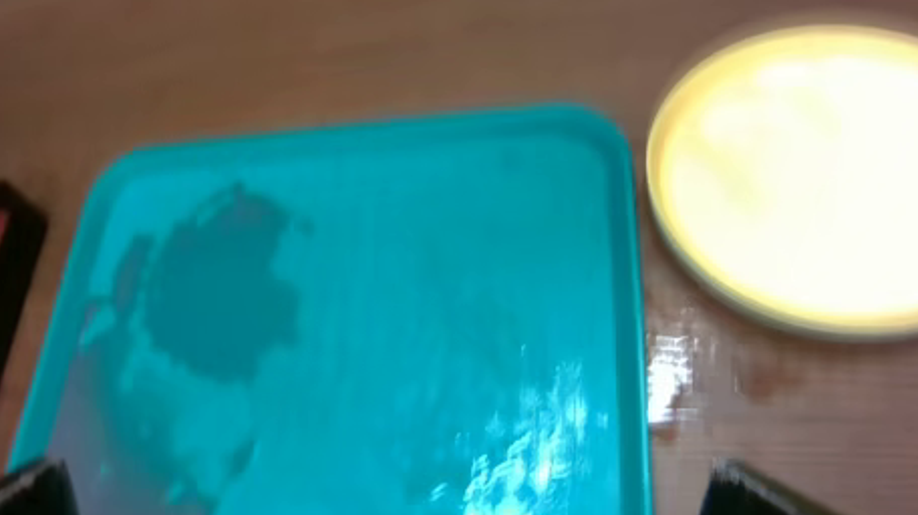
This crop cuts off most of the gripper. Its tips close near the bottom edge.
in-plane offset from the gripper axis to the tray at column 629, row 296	right: 13.7 cm; down: 10.6 cm
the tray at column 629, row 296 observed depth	37.1 cm
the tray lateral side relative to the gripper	right
